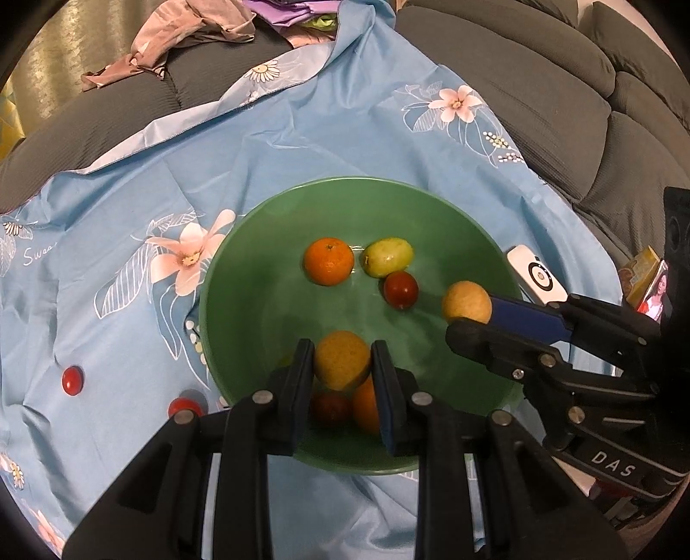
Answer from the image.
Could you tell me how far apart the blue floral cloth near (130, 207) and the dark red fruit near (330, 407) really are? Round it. 0.38 metres.
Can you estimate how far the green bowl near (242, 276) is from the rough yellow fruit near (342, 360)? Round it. 0.11 metres.
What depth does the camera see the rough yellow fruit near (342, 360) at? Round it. 0.10 metres.
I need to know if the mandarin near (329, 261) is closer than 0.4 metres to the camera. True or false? True.
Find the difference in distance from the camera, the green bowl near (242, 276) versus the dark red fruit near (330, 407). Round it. 0.02 metres.
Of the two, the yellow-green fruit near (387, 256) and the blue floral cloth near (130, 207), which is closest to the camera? The yellow-green fruit.
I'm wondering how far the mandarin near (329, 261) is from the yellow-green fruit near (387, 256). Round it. 0.05 metres.
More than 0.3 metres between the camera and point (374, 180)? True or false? False.
